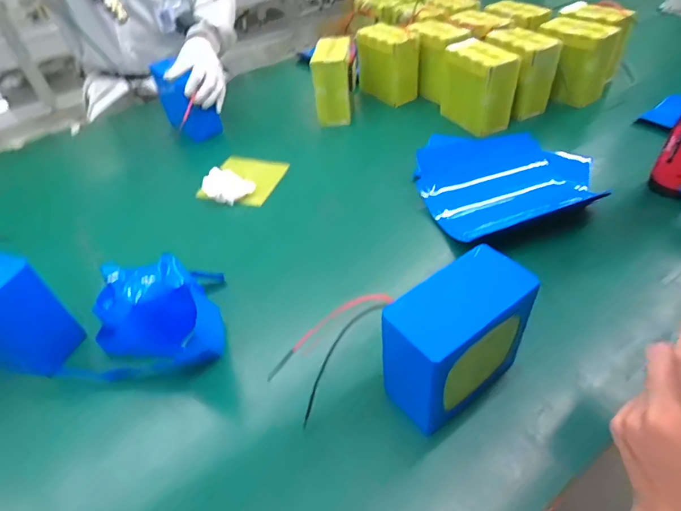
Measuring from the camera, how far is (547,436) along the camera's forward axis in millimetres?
440

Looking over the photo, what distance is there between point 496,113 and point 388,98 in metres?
0.31

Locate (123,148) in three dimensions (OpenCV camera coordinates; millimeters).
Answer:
(-584, -287, 1139)

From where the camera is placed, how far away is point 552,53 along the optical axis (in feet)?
2.66

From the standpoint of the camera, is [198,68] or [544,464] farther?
[198,68]

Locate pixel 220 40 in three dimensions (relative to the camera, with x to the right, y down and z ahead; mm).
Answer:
(-277, -495, 974)

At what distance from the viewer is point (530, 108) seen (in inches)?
35.37

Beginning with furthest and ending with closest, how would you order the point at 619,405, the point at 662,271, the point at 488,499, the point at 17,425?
the point at 662,271, the point at 17,425, the point at 619,405, the point at 488,499

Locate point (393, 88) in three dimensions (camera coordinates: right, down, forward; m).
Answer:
(0.128, -0.405, 1.024)

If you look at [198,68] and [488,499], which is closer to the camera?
[488,499]

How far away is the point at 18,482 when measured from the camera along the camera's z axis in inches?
18.10

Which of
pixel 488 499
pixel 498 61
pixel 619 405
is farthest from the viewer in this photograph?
pixel 498 61

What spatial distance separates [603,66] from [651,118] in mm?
143

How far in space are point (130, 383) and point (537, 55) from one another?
0.88m

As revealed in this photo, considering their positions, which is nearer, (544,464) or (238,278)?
(544,464)

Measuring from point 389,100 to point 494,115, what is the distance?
11.83 inches

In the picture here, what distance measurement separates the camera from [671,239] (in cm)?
61.8

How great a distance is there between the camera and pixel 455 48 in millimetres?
832

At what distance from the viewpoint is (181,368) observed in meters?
0.53

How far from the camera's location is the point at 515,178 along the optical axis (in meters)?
0.71

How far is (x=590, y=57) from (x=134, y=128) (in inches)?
42.18

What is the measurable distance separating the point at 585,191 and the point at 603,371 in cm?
31.8

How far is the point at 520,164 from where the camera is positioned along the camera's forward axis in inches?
29.03
